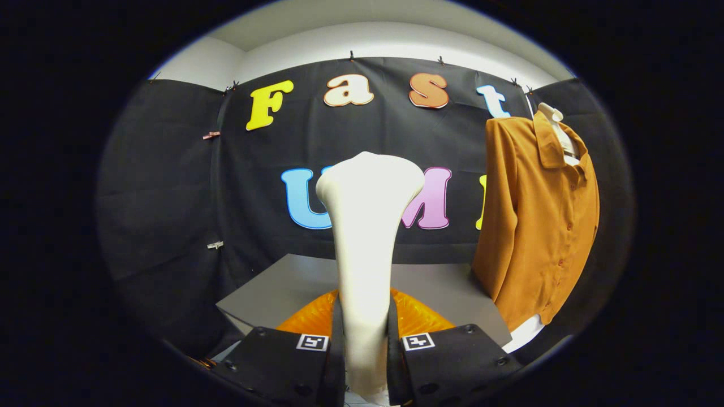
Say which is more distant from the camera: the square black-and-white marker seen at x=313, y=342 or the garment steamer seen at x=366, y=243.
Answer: The garment steamer.
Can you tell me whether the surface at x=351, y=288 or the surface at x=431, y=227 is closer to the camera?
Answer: The surface at x=351, y=288.
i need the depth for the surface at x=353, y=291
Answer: 10.5 centimetres.
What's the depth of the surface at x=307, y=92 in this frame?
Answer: 70.1 centimetres.
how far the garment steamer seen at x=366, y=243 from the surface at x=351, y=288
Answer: 3.4 centimetres.
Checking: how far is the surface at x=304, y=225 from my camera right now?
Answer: 84.8 centimetres.
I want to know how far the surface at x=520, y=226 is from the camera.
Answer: 23.7 centimetres.
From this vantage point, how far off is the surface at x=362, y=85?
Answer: 69.2 centimetres.
